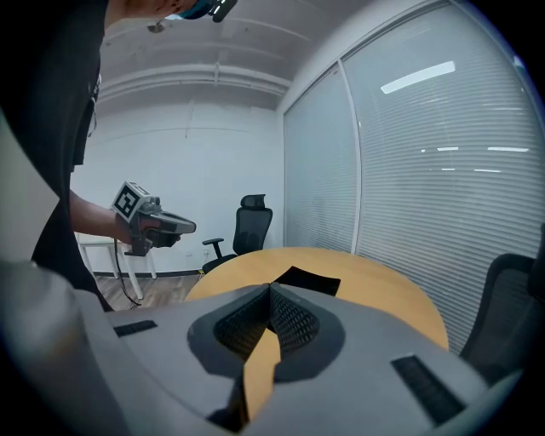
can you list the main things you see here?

there's a round table, black office chairs, a person holding a gripper with a black and white marker on it, a white table, a glass wall with blinds, and a grey gripper up close.

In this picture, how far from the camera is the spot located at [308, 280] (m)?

0.525

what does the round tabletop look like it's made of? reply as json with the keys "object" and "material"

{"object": "round tabletop", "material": "wood or wood-look laminate"}

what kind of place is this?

it looks like an office or meeting room with white walls and a glass partition.

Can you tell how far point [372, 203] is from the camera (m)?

0.689

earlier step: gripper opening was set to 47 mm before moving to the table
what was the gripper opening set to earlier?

it was set to 47 mm.

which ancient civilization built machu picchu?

machu picchu was built by the inca in the 15th century.

